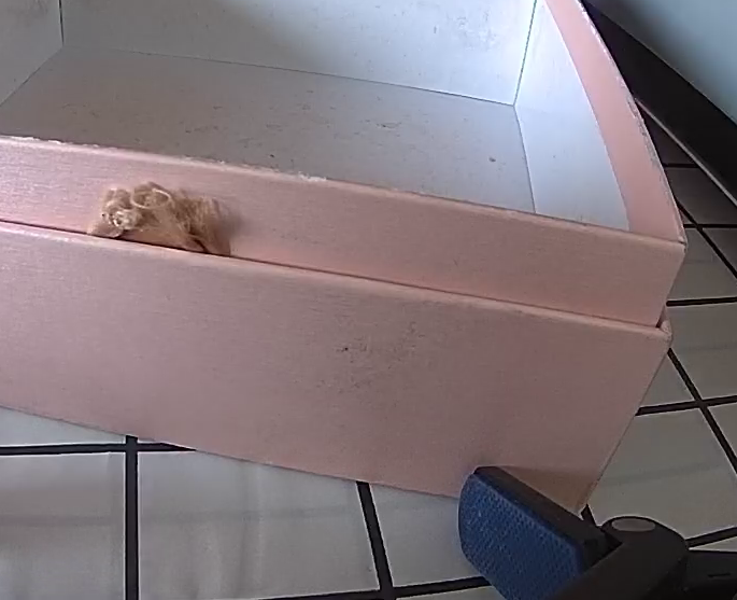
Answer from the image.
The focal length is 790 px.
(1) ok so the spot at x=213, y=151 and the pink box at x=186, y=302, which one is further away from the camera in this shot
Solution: the spot at x=213, y=151
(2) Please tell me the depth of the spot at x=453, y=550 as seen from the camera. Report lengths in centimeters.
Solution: 15.4 cm
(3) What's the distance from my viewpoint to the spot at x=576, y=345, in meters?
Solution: 0.134 m
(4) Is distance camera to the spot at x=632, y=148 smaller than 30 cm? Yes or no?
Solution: yes
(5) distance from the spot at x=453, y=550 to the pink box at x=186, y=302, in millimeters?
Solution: 71 mm
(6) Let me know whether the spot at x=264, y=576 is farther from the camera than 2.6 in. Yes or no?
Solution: yes
